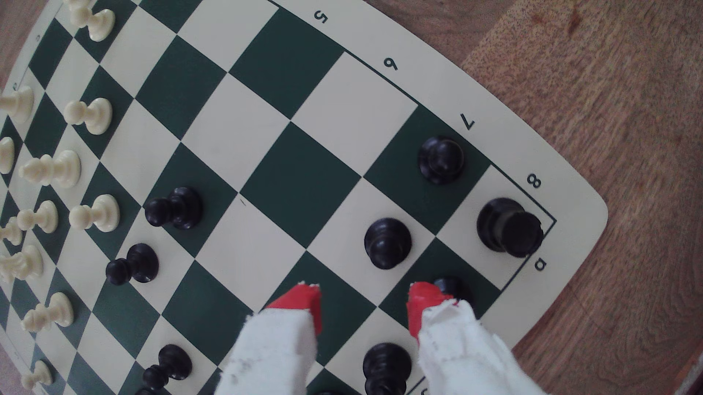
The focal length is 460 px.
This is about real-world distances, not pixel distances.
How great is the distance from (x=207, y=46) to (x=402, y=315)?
14.2 centimetres

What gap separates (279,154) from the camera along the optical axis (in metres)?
0.176

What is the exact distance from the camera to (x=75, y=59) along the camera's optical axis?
181 mm

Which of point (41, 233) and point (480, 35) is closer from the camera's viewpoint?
point (480, 35)

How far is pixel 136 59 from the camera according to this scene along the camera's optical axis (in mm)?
178

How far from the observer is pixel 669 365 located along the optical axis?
0.171 metres

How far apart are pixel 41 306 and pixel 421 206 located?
199mm

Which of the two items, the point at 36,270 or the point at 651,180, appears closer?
the point at 651,180

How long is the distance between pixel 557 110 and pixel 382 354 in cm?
12.3

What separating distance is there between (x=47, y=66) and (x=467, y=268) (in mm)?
254

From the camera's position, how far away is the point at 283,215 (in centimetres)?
17.8

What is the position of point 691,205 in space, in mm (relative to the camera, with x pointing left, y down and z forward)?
(-158, -1, 165)

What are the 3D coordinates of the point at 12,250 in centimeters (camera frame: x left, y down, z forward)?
(23.0, 2.8, 19.5)

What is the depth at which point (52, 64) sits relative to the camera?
183 millimetres

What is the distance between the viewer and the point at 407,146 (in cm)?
17.2

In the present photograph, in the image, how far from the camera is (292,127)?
17.5 centimetres

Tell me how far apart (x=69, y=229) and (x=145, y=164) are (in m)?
0.066

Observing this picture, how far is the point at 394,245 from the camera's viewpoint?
16.0 centimetres

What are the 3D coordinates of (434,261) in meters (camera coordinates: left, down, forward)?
(-0.025, 0.021, 0.175)

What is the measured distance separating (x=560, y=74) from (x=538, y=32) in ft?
0.067
